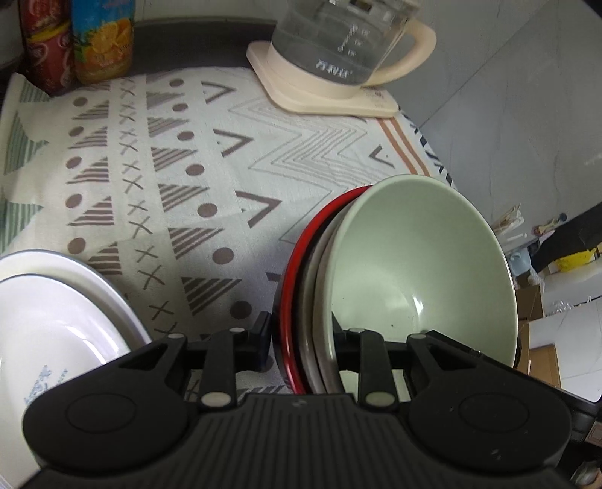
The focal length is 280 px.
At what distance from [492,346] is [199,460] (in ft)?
0.61

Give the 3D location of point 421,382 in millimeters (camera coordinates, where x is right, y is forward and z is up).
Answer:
(37, 71, -40)

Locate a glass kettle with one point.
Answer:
(339, 45)

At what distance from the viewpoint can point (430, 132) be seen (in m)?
0.92

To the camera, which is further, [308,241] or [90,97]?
[90,97]

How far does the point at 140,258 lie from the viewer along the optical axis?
192 millimetres

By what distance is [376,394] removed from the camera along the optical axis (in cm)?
6.2

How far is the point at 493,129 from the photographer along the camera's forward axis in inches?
27.47

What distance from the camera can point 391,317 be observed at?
188mm

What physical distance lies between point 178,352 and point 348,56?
0.31m

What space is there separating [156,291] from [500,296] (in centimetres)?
24.6

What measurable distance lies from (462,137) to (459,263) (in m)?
0.90

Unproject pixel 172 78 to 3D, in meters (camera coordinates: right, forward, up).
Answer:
(-0.152, 0.269, 0.207)

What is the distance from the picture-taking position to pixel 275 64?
291mm

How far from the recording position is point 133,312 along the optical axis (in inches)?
5.86

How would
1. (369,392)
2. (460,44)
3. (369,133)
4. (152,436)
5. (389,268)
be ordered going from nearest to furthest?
(152,436) → (369,392) → (389,268) → (369,133) → (460,44)

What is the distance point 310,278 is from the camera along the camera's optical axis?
117 millimetres

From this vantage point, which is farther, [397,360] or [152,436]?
[397,360]
